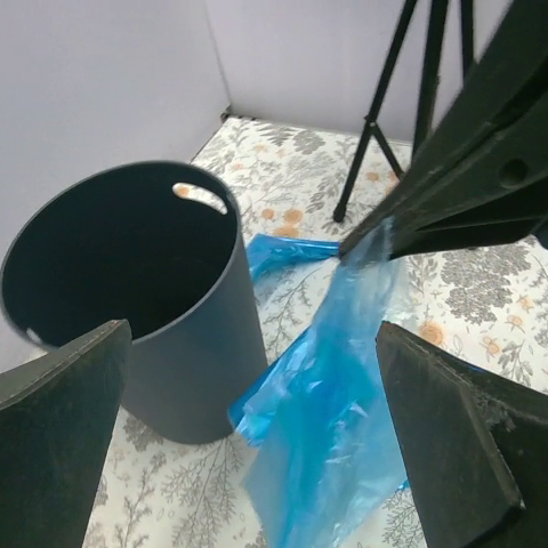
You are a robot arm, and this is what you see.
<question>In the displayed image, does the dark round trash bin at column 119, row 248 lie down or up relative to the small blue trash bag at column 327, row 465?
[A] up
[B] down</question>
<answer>A</answer>
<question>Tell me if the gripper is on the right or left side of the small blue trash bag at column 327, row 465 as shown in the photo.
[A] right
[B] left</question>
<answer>B</answer>
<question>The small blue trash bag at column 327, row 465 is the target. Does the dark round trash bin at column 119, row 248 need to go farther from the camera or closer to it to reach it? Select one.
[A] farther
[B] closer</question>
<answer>B</answer>
